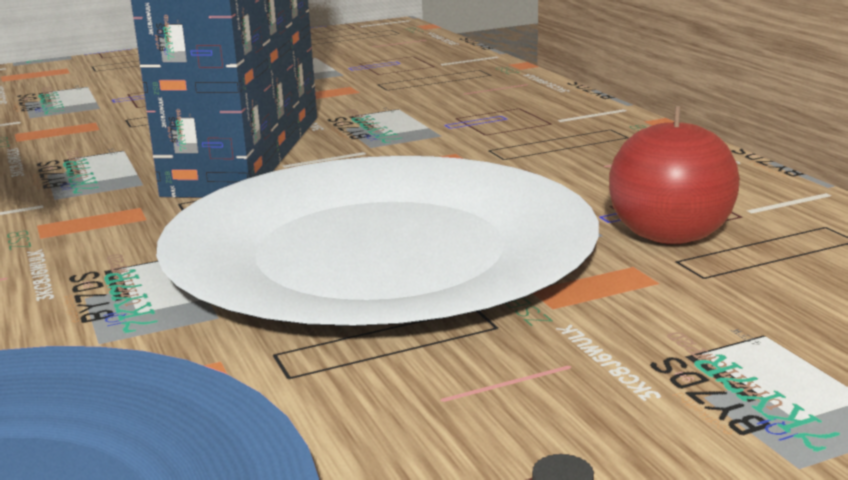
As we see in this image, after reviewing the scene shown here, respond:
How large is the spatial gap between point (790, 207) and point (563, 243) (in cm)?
15.3

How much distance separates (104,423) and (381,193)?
0.255 metres

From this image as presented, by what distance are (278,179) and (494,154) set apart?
15.2 centimetres

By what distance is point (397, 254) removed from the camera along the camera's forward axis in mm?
522

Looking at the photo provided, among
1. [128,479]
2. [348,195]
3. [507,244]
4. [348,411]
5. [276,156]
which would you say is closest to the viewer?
[128,479]

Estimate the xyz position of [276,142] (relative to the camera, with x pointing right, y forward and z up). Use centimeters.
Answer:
(-9.5, 66.7, 6.3)

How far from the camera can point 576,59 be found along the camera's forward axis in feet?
3.814

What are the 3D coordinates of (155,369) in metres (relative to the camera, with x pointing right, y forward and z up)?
(-0.105, 0.404, -0.051)

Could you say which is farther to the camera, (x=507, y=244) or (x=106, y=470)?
(x=507, y=244)

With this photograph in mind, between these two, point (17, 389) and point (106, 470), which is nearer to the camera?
point (106, 470)

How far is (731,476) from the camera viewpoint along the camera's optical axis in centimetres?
34.9

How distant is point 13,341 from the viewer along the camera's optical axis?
0.459 metres

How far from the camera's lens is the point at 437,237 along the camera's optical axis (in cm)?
54.1

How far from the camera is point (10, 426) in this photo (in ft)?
1.259

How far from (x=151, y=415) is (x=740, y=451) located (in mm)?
211

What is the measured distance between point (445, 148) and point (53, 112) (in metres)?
0.333

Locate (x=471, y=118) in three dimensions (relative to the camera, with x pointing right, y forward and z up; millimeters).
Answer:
(35, 758, 89)

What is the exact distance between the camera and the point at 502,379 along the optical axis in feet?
1.356

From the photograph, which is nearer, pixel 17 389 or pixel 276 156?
pixel 17 389

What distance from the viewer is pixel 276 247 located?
1.760 feet

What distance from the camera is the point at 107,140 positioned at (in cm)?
74.0

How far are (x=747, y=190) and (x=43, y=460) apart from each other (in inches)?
16.23

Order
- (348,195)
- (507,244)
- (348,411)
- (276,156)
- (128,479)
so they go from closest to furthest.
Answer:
(128,479), (348,411), (507,244), (348,195), (276,156)
